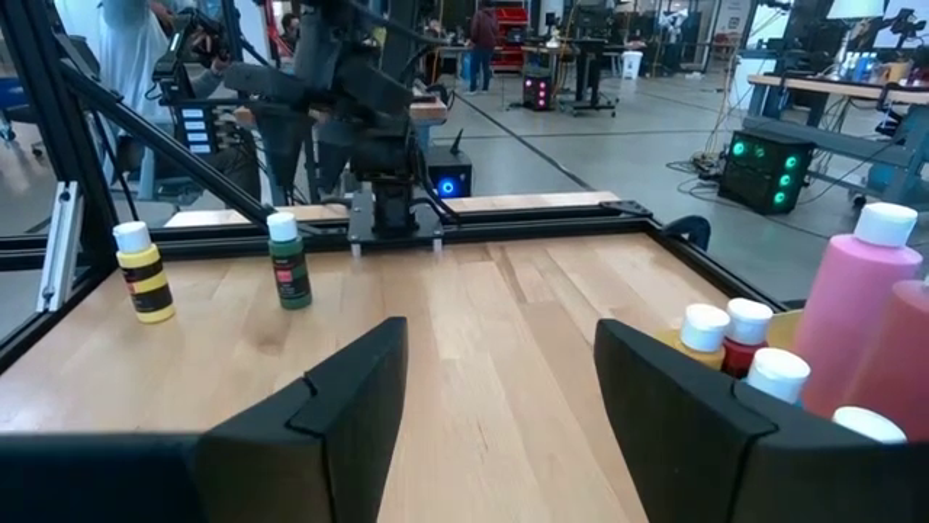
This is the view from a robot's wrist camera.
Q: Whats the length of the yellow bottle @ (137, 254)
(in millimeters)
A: 103
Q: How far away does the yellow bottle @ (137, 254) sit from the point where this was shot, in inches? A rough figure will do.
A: 18
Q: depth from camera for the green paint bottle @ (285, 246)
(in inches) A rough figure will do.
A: 19
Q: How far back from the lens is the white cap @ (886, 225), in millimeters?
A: 305
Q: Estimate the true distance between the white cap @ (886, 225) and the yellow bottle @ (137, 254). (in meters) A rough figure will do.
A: 0.60
